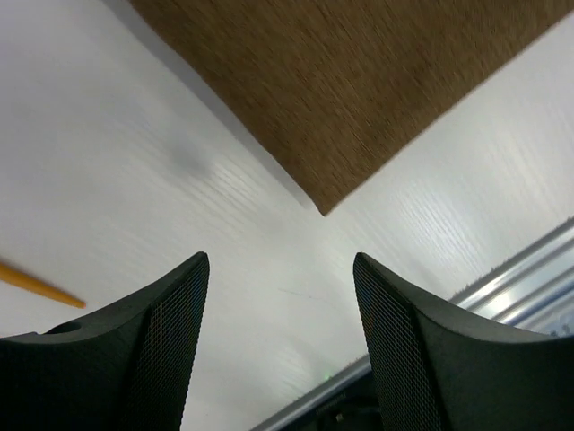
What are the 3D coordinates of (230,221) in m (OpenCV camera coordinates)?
(-0.032, 0.002, 0.199)

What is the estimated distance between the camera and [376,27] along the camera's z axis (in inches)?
6.06

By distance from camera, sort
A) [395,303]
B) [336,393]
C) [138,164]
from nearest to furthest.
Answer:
[395,303]
[138,164]
[336,393]

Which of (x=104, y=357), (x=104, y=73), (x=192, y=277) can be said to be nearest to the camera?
(x=104, y=357)

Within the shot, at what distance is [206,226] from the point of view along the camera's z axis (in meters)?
0.198

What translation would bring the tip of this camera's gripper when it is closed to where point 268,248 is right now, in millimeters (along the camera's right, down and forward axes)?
(-8, 0, 64)

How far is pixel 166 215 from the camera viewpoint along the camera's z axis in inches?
7.51

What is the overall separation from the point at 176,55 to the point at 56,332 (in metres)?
0.125

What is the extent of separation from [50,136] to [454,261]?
252 mm

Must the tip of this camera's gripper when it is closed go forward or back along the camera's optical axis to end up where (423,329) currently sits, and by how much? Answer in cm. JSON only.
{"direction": "back", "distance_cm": 7.1}

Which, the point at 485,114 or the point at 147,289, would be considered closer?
the point at 147,289

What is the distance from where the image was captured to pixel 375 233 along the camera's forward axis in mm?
222

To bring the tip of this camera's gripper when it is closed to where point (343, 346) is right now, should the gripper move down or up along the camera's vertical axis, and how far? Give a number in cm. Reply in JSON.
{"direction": "down", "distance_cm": 8.2}

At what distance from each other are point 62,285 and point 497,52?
25.8 centimetres

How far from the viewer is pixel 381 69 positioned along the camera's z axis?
163mm

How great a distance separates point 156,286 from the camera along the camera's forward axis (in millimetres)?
105

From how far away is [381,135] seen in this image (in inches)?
6.96

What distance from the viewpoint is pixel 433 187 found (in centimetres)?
21.1

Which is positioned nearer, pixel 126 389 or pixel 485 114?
pixel 126 389

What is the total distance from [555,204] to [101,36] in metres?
0.281

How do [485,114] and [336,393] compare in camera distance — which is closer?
[485,114]

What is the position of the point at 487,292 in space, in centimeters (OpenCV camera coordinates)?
(15.4, 5.8, 27.0)

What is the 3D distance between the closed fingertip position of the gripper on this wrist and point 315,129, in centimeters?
6.6

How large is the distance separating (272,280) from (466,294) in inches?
6.06

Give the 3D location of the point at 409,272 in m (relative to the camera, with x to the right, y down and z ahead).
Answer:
(0.085, 0.038, 0.245)

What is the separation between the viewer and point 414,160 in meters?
0.199

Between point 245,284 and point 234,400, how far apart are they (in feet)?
0.412
